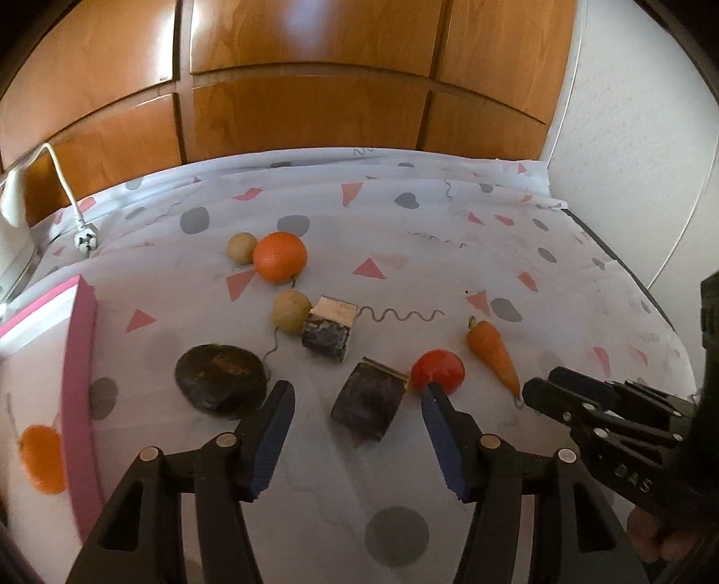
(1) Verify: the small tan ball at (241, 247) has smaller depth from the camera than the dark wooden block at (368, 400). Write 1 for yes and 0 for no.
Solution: 0
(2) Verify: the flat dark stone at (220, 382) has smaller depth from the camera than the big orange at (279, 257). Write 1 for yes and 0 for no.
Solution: 1
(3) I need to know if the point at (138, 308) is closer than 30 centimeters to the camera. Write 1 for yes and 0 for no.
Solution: 1
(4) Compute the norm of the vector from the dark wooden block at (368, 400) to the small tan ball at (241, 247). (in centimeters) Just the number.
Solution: 15.7
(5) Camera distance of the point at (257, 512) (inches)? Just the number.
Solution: 3.7
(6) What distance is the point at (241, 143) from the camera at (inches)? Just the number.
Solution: 12.6
